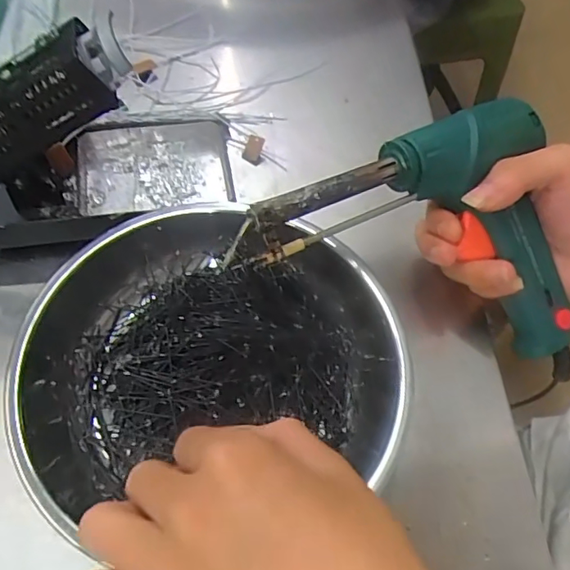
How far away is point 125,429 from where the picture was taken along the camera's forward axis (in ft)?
0.89

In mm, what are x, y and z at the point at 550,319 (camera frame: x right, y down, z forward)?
(152, 20, 308)

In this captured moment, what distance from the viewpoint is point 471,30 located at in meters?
0.93

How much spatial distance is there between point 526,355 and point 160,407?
210 millimetres

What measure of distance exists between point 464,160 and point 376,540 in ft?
0.63

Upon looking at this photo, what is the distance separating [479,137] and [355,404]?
0.15m

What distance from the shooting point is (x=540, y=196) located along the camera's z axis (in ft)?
0.96

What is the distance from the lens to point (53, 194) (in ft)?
1.09

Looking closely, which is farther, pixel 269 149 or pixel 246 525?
pixel 269 149

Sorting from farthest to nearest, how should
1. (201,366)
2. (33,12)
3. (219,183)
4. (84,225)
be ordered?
(33,12) → (219,183) → (84,225) → (201,366)

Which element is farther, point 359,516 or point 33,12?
point 33,12

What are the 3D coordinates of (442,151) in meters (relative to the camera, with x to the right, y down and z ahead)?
(0.081, -0.069, 0.276)

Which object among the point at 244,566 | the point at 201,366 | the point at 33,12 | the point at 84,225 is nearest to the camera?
the point at 244,566

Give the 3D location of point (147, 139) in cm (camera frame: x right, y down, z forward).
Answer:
(-9.2, -9.8, 36.2)

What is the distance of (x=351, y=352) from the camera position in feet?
0.99

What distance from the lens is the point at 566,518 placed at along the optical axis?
0.32 m

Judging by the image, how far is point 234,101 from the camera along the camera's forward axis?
1.332ft

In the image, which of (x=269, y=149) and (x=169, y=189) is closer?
(x=169, y=189)

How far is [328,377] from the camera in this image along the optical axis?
29.2cm

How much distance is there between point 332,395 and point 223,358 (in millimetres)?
61

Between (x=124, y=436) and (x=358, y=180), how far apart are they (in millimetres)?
173

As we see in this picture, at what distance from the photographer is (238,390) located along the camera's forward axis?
28.1 cm

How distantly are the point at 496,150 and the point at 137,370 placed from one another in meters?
0.22
